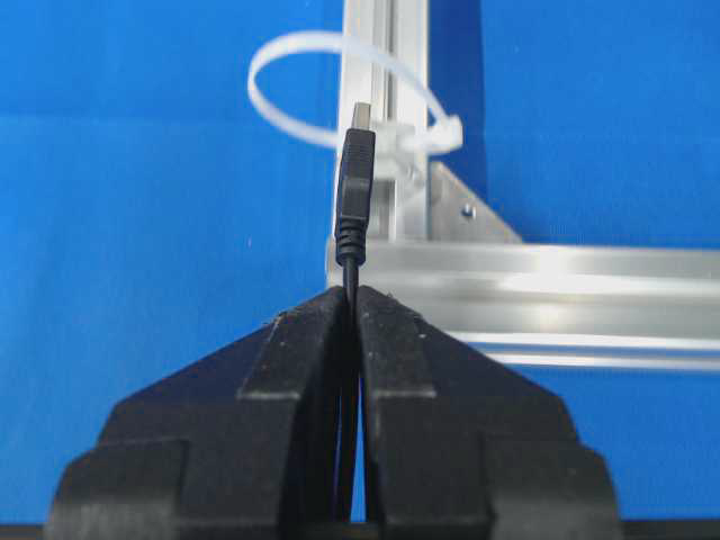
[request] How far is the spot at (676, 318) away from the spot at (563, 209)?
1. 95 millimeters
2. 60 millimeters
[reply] 2. 60 millimeters
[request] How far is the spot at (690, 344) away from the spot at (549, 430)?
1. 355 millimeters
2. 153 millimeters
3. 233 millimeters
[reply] 2. 153 millimeters
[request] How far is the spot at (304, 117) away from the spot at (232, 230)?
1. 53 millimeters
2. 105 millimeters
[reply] 1. 53 millimeters
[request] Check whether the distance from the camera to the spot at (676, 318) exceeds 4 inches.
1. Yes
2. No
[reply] 1. Yes
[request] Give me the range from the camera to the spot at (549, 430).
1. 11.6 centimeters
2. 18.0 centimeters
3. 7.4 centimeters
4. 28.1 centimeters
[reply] 3. 7.4 centimeters
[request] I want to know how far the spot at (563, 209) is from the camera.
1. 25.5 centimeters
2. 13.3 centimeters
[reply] 1. 25.5 centimeters
